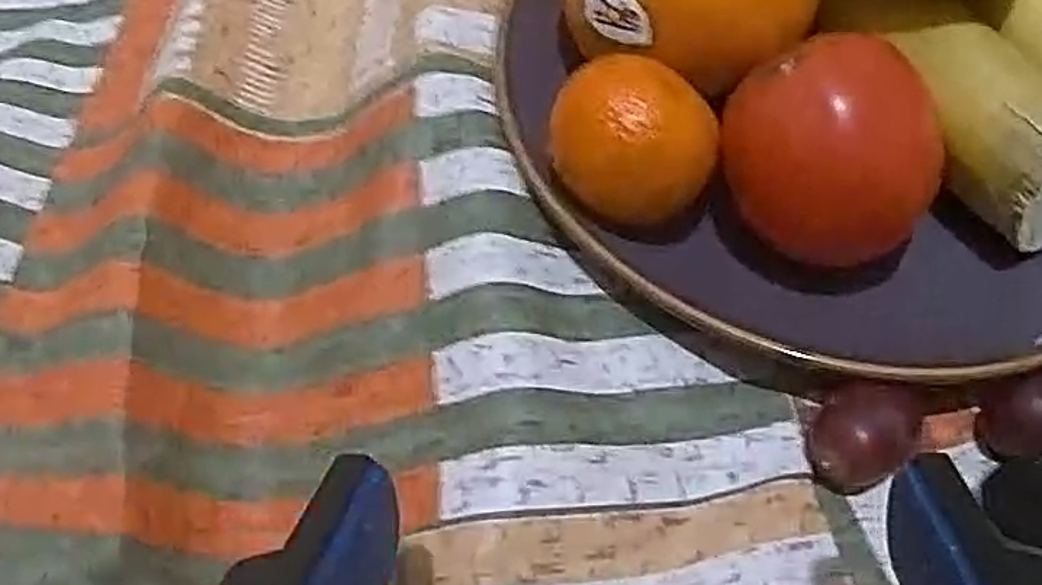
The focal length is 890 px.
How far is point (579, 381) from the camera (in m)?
0.175
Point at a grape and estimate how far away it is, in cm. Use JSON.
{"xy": [865, 427], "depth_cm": 16.5}
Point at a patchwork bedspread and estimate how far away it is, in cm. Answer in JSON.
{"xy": [67, 177], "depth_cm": 19.2}
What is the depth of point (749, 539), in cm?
16.1
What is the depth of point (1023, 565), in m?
0.088
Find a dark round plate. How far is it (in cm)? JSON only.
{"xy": [962, 308], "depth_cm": 18.9}
